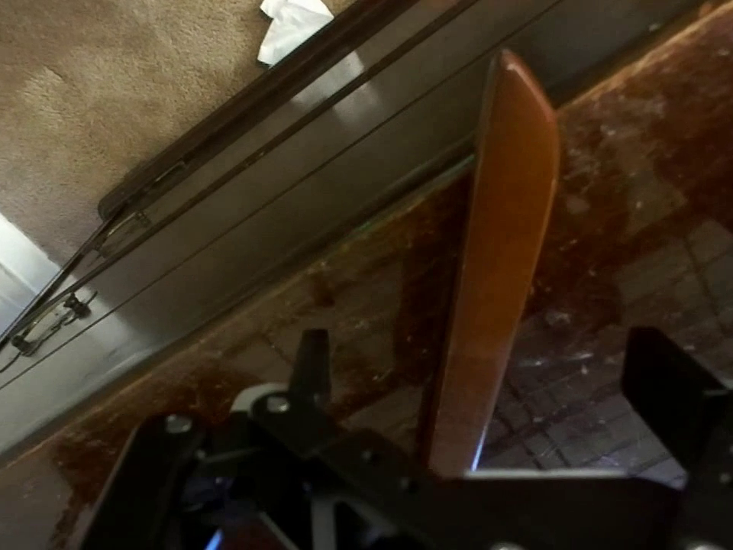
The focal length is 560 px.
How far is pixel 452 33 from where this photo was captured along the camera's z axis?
0.382 metres

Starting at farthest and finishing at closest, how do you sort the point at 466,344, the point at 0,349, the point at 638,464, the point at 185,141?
the point at 185,141 → the point at 0,349 → the point at 638,464 → the point at 466,344

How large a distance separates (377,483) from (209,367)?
11.9 cm

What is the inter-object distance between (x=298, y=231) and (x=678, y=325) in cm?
13.7

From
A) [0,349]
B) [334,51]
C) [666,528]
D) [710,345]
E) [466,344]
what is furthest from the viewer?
[334,51]

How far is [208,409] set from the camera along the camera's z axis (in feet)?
0.660

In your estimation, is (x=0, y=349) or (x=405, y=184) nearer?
(x=405, y=184)

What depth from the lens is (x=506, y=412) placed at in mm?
205

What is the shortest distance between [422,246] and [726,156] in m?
0.089

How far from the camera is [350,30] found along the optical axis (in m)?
0.793

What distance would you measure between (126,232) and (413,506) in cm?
62.7

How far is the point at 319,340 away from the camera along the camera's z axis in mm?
146

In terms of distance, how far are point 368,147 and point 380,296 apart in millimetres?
109

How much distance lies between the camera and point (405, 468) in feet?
0.291

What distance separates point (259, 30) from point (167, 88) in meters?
0.184

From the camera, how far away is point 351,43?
0.750 metres

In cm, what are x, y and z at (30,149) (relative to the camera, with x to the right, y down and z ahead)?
(-58.5, -21.9, 99.0)

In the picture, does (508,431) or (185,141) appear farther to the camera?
(185,141)

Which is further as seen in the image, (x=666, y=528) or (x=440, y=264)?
(x=440, y=264)

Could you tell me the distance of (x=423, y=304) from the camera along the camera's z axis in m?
0.180

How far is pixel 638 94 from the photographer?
0.479 feet

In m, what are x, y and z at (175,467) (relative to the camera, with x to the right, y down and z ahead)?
(-0.033, 0.033, 0.096)

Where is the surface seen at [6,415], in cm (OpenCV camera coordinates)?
(-17.2, 6.7, 27.1)
